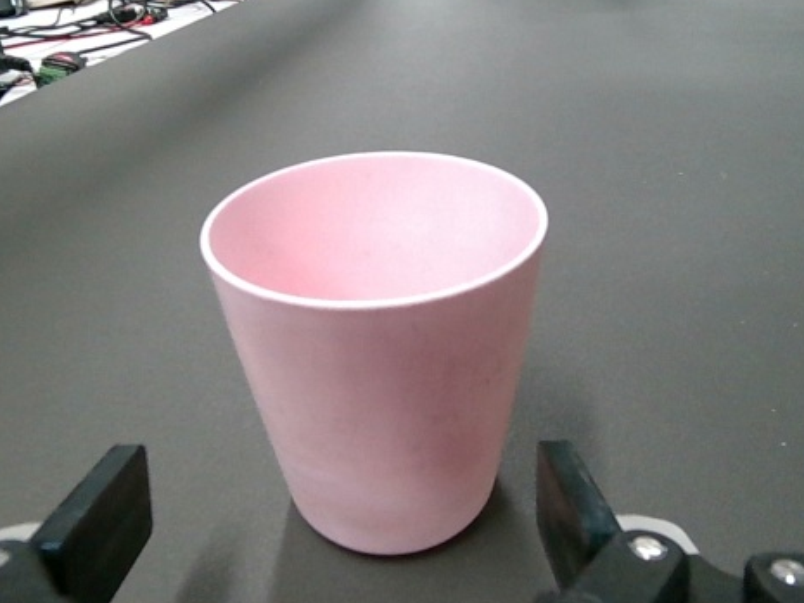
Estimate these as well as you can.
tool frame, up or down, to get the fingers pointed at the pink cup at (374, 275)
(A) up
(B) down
A
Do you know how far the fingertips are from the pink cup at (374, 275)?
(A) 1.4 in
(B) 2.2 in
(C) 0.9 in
B
